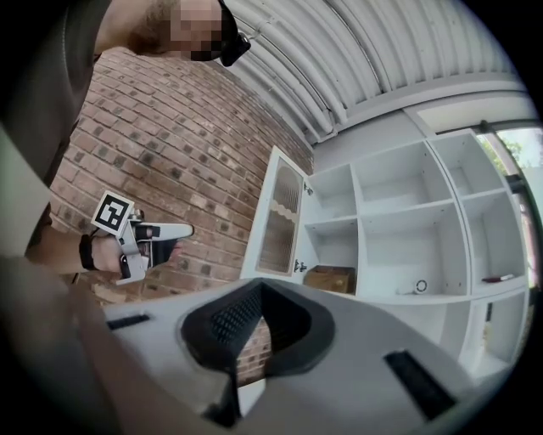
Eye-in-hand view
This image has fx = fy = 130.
[request] What's the distance to the door at (282,220) from the camera position? No need to be exact.
[reply] About 56cm
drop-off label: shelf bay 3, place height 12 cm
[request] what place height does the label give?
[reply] the label gives a place height of 12 cm.
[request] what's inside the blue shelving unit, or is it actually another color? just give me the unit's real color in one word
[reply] white
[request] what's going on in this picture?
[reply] it's a tilted fisheye view of a person holding a gripper device with a black and white marker on it, near a brick surface and a white shelving unit.
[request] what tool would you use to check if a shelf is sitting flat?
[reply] a spirit level
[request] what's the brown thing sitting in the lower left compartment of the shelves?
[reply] it looks like a cardboard box.
